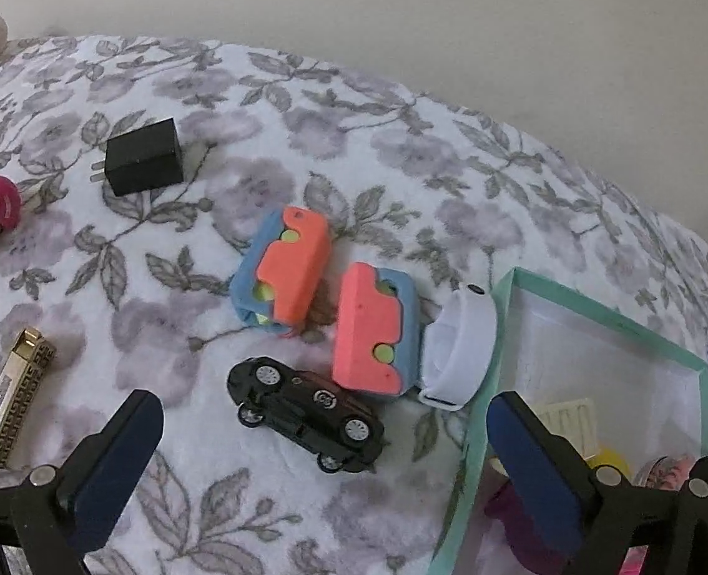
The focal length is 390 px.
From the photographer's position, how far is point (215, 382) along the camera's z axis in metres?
0.18

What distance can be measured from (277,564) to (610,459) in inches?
6.67

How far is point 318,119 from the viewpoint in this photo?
29.1 cm

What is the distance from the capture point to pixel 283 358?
19.2cm

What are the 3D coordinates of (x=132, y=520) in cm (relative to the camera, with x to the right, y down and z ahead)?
(-10.2, 11.1, 13.4)

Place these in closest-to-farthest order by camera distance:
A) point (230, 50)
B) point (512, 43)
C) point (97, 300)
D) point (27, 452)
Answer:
1. point (27, 452)
2. point (97, 300)
3. point (512, 43)
4. point (230, 50)

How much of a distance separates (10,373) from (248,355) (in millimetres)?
131

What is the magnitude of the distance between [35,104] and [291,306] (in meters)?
0.35

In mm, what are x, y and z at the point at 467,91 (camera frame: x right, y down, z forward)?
(121, -201, 348)

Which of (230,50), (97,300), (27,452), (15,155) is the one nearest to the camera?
(27,452)

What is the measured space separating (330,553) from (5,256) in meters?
0.27

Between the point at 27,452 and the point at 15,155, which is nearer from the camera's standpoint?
the point at 27,452

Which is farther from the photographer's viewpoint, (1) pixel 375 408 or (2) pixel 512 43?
(2) pixel 512 43

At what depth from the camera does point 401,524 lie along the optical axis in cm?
16.1

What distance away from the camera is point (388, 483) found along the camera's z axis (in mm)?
170

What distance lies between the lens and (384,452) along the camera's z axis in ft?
0.58

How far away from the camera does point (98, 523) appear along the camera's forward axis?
58 millimetres

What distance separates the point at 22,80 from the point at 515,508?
0.59m

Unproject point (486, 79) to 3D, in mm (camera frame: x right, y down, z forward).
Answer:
(139, -211, 335)

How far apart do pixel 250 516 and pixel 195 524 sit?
2.6 cm

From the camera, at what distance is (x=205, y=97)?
0.28 m

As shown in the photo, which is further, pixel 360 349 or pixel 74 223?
pixel 74 223

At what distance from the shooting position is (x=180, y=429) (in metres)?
0.16
